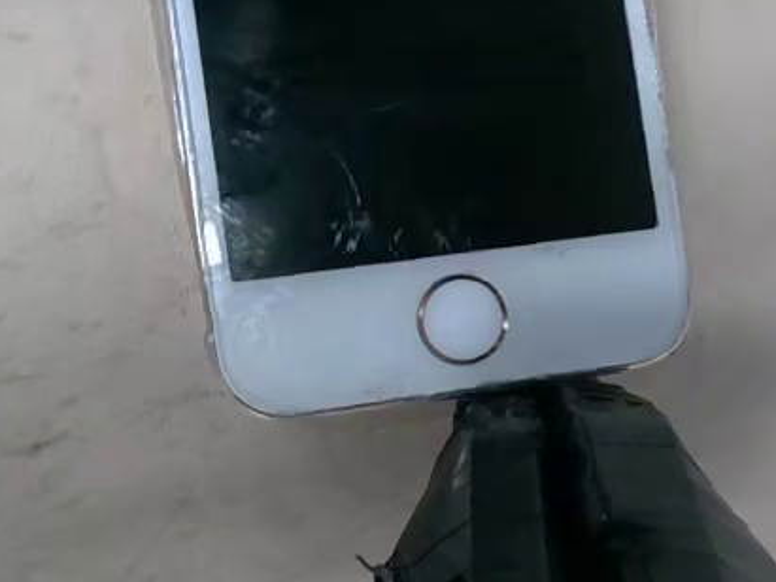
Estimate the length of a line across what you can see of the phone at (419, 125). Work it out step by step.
Real size ≈ 5.9 cm
Edges: (181, 157), (662, 93)
Size in pixels = sqrt((662 - 181)^2 + (157 - 93)^2) = 485 px
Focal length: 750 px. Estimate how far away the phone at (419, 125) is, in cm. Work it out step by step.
Depth = focal length * real size / size in pixels = 750 * 5.9 / 485 = 9.1 cm
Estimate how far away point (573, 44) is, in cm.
9.0
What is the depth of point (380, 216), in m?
0.09
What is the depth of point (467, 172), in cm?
8.8
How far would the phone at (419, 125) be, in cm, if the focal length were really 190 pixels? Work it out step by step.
Depth = focal length * real size / size in pixels = 190 * 5.9 / 485 = 2.3 cm
